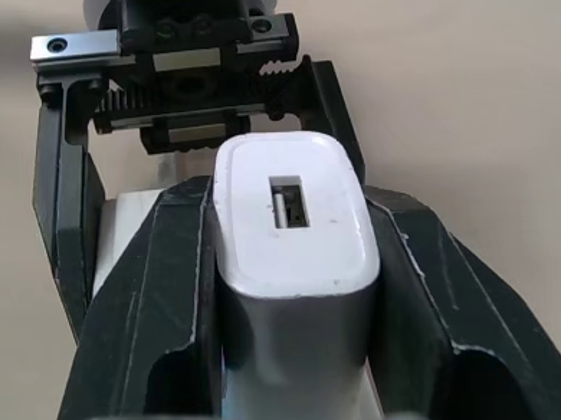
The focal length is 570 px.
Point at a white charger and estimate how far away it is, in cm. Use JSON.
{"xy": [297, 252], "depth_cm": 7.5}
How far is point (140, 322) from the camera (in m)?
0.061
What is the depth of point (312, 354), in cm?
7.7
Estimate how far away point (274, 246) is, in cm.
7.6
